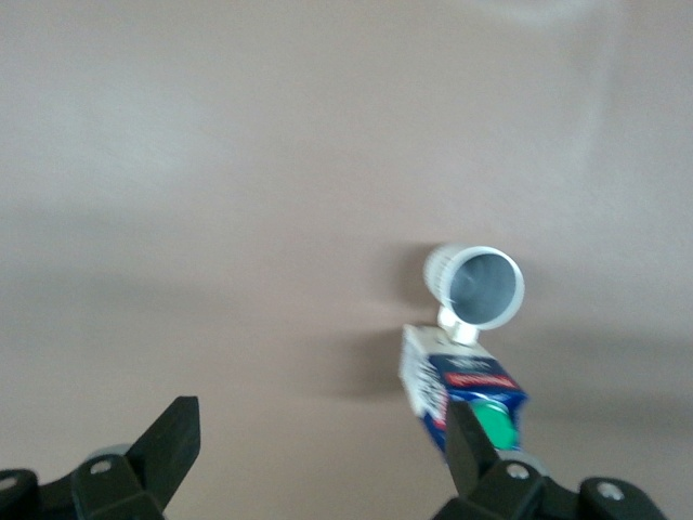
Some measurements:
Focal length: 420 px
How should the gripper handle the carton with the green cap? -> Grip its sides gently, without crushing it.
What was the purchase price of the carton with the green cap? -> The photo cannot show its price.
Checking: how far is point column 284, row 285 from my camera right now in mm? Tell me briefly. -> Point column 284, row 285 lies at roughly 517 millimeters from the camera.
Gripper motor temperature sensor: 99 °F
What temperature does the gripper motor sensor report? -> 99 °F
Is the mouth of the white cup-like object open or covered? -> The mouth of the white cup-like object is open.
